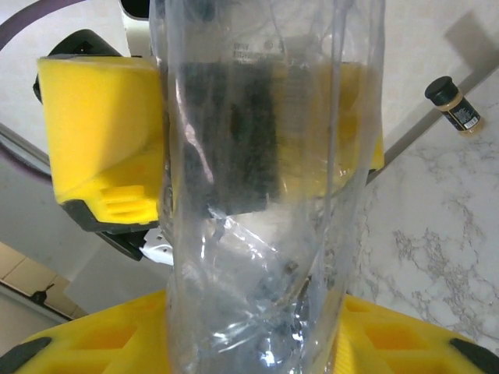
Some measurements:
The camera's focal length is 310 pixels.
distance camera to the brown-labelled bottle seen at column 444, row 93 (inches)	18.2
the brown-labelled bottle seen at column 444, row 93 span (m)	0.111
